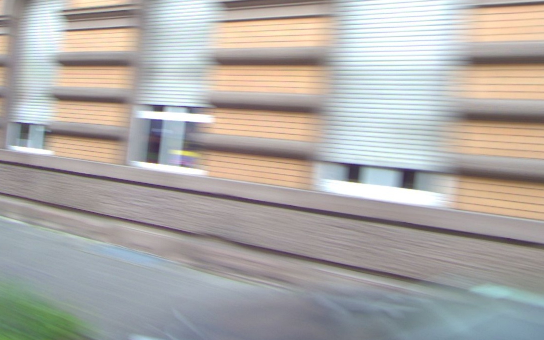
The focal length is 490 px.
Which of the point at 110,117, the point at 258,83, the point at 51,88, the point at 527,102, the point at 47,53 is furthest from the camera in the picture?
the point at 47,53

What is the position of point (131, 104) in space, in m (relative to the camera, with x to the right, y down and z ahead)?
(-2.26, -1.01, 7.69)

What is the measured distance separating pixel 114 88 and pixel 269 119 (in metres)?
2.78

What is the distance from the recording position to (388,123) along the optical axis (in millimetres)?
6275

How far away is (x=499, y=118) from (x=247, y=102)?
2.92 metres

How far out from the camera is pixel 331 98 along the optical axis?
6.47 metres

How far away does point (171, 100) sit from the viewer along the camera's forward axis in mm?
7615

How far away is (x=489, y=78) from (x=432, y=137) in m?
0.87

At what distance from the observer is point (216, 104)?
6.84 metres

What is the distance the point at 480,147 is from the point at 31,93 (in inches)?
303

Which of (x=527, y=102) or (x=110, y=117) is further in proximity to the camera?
(x=110, y=117)

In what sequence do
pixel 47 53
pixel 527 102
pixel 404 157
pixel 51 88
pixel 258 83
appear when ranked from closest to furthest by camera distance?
pixel 527 102 → pixel 404 157 → pixel 258 83 → pixel 51 88 → pixel 47 53

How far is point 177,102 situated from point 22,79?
3785mm

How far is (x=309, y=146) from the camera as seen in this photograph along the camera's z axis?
6.20 meters

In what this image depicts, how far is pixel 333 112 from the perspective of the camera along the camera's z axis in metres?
6.54

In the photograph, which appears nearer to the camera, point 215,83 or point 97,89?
point 215,83

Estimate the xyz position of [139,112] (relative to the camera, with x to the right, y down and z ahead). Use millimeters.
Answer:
(-2161, -899, 7835)

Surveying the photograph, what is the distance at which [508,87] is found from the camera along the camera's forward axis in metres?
5.46

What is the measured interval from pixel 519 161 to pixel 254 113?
306 centimetres

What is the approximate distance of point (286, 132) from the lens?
6.42 meters

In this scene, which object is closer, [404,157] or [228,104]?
[404,157]

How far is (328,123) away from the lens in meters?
6.45

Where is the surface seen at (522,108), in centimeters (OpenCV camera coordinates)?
(248, -59, 535)
